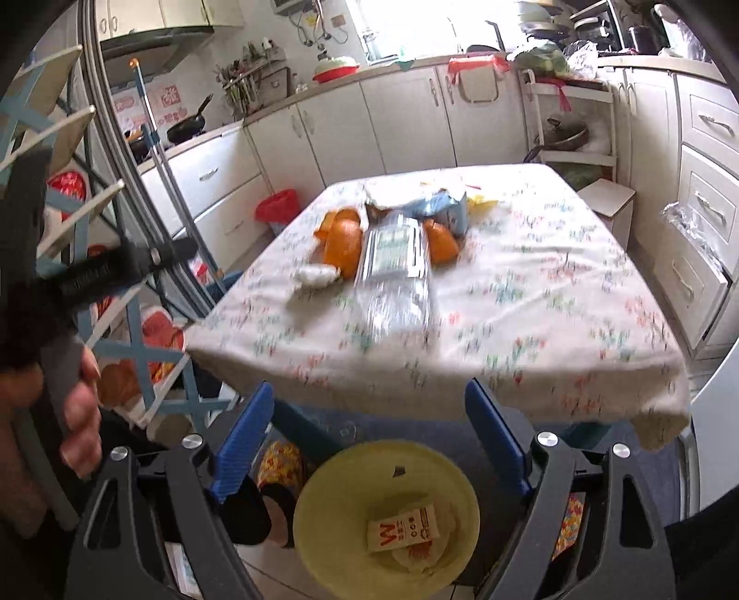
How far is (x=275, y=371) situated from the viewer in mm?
229

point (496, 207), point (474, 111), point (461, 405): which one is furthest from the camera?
point (474, 111)

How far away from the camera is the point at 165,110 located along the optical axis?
3.861 ft

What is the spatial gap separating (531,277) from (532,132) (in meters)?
1.22

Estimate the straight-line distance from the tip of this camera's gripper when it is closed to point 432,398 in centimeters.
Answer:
7.2

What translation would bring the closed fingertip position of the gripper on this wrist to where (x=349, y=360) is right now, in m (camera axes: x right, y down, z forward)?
(-0.016, 0.002, 0.086)

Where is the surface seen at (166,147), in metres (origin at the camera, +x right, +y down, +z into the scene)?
(-1.271, -1.020, 1.224)

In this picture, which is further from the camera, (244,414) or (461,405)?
(461,405)

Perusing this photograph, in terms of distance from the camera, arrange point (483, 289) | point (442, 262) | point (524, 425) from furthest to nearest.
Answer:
point (442, 262) > point (483, 289) > point (524, 425)

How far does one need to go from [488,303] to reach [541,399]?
0.307ft

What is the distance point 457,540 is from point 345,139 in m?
1.60

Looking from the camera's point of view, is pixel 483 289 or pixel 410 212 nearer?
pixel 483 289

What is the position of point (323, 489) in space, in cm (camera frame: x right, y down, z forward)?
(-6.1, 23.7, 31.8)

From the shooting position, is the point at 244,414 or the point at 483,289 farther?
the point at 483,289

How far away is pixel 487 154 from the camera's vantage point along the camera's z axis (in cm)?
111.6

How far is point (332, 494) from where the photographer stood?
337 millimetres

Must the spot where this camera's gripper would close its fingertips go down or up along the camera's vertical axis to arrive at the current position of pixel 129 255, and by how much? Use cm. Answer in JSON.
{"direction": "up", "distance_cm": 5.9}

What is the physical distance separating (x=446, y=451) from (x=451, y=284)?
0.43 meters

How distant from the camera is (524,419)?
0.08 metres

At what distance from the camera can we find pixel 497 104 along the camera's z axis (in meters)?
0.92

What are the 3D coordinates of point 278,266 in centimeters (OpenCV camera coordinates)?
(-12.6, -6.1, 38.0)

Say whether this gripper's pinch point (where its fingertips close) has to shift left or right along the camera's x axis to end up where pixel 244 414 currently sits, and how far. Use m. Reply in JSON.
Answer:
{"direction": "left", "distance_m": 0.045}

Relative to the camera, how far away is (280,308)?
11.66 inches

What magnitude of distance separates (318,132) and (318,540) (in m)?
1.61

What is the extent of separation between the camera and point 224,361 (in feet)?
0.84

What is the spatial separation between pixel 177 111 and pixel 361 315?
2.17 metres

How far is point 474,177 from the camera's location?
46.0cm
